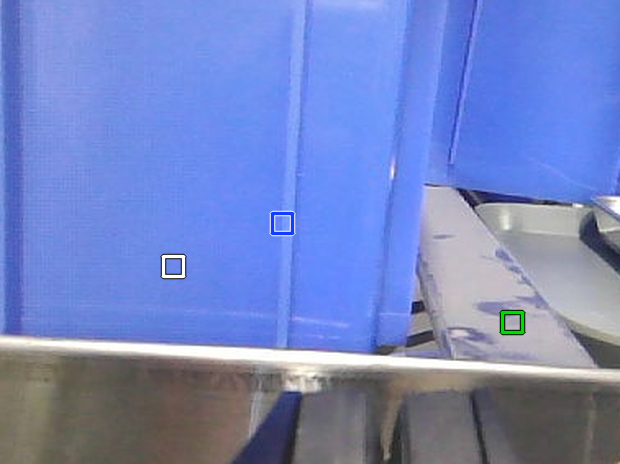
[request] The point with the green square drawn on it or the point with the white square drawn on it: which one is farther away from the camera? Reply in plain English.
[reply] It's the point with the green square drawn on it.
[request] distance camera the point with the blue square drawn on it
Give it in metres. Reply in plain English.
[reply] I'd say 0.22 m.
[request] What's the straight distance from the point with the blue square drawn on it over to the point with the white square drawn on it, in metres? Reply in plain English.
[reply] Looks like 0.03 m.
